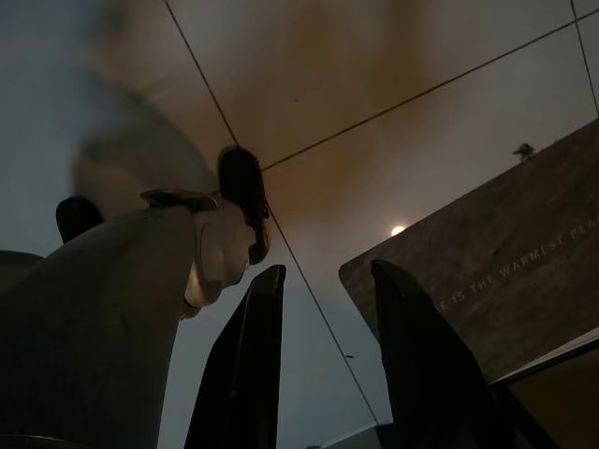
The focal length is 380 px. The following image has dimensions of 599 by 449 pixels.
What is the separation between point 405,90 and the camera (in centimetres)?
56.7

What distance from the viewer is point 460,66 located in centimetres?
56.2

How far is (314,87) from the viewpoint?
1.833 ft

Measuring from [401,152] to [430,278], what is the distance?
0.220m

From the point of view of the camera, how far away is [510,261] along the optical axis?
0.641 m

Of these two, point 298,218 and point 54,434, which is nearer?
point 54,434

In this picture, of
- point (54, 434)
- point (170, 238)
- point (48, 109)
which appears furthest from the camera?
point (48, 109)

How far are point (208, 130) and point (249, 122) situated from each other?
6.2 centimetres

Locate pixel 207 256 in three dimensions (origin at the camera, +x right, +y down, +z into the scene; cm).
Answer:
(-6.2, 2.5, 25.7)

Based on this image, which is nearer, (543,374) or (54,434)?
(54,434)

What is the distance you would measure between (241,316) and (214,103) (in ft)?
1.712

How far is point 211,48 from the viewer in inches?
21.14

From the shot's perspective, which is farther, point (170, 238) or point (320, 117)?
point (320, 117)

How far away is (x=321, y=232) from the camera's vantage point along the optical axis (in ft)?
2.017

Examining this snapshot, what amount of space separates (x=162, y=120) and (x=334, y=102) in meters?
0.255

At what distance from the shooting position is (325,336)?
660 millimetres

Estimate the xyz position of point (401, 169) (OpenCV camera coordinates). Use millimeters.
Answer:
(161, -78, 597)

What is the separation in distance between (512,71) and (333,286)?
431 mm

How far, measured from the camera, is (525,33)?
55.5 centimetres

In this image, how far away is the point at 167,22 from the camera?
0.527 m

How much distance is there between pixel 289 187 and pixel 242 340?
523mm

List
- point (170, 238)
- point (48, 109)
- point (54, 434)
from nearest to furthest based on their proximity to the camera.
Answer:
1. point (54, 434)
2. point (170, 238)
3. point (48, 109)

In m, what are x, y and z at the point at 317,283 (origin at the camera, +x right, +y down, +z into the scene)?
(0.031, 0.108, 0.636)
